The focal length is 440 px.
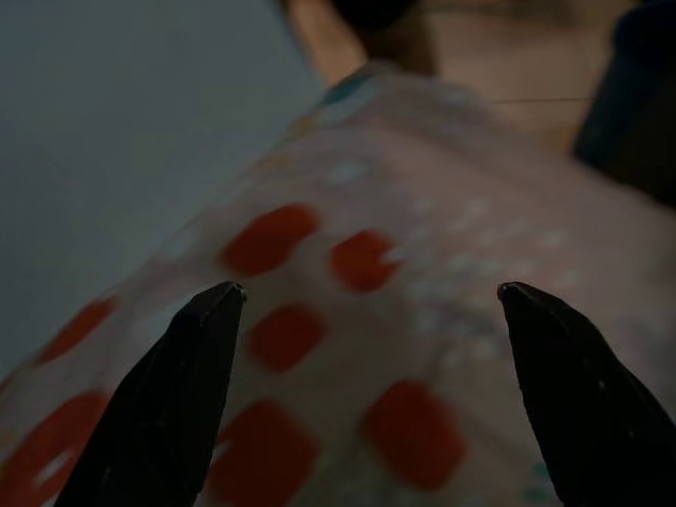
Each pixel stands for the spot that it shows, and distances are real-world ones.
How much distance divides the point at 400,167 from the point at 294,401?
179mm

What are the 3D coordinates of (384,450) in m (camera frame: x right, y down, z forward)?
(0.025, 0.110, 0.242)

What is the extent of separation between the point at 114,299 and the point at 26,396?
0.073m

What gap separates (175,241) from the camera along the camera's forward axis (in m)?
0.324

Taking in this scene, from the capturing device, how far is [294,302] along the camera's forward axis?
273 millimetres

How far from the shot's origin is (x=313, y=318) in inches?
10.58

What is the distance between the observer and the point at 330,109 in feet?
1.277

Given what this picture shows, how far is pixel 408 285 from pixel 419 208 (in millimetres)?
57

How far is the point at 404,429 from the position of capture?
250 millimetres

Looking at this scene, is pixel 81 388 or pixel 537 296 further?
pixel 81 388

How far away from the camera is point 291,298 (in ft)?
0.902

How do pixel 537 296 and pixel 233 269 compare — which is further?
pixel 233 269

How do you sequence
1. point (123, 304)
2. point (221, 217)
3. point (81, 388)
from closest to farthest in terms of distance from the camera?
point (81, 388) → point (123, 304) → point (221, 217)

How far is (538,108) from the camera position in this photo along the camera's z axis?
0.972m

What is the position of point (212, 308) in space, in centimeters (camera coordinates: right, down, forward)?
(-2.6, 1.1, 9.0)

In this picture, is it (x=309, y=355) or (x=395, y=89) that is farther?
(x=395, y=89)

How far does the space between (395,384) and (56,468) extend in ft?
0.608

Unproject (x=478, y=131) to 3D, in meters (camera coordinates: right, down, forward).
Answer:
(0.110, -0.096, 0.340)

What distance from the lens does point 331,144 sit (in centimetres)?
35.0

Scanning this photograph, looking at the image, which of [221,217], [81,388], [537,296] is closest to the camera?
[537,296]

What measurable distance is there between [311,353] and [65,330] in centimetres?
16.5

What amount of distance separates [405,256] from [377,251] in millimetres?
19

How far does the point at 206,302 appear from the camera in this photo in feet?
0.304
